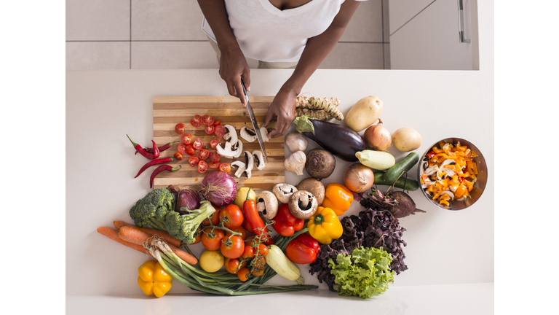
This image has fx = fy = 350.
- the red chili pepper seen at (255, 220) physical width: 3 cm.
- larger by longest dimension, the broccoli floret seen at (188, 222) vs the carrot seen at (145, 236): The carrot.
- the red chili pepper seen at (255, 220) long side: 15 cm.
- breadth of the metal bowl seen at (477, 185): 20 cm.
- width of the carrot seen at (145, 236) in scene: 3 cm.
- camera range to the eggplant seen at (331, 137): 97 cm.
